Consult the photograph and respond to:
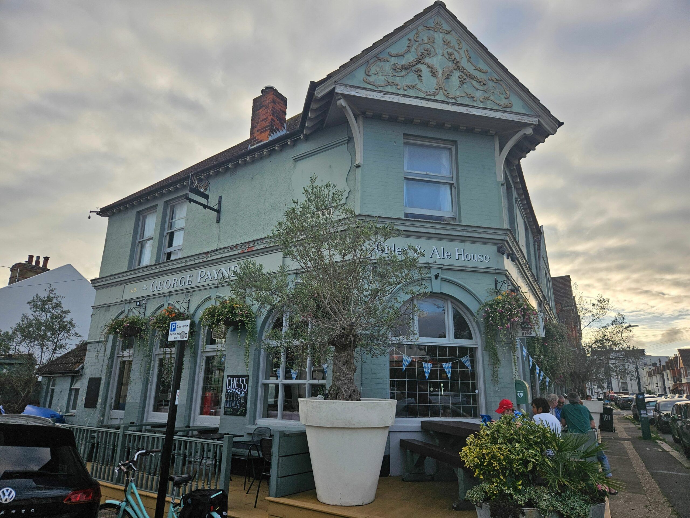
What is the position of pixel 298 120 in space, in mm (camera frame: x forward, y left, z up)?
(14617, 1487, 4402)

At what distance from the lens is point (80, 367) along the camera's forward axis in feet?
51.6

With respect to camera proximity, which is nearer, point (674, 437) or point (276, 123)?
point (276, 123)

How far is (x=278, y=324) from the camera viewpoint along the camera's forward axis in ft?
34.7

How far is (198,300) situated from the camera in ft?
39.9

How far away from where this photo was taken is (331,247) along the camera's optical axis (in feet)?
22.8

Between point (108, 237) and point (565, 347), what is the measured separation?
18.0m

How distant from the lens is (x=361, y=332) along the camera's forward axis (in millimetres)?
7180

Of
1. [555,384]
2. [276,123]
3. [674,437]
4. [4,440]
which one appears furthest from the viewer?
[555,384]

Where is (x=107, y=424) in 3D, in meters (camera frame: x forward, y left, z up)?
(10.88, 5.63, -3.92)

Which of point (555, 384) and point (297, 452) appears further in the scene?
point (555, 384)

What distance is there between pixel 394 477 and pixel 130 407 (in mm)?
7976

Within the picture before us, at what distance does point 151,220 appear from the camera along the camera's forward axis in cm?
1506

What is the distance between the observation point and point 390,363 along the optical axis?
29.7 ft

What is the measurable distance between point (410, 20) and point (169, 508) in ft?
34.5

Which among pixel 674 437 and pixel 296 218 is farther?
pixel 674 437

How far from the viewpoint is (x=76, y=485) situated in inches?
174

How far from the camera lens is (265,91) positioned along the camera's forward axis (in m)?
14.3

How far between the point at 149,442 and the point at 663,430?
2343cm

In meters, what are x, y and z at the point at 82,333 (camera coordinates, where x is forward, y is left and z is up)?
(27.39, 15.64, -4.43)

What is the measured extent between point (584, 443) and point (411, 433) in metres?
3.97

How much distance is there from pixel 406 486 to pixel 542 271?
16.6 meters

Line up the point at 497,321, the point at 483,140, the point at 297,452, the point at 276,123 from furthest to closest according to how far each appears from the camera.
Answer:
1. the point at 276,123
2. the point at 483,140
3. the point at 497,321
4. the point at 297,452
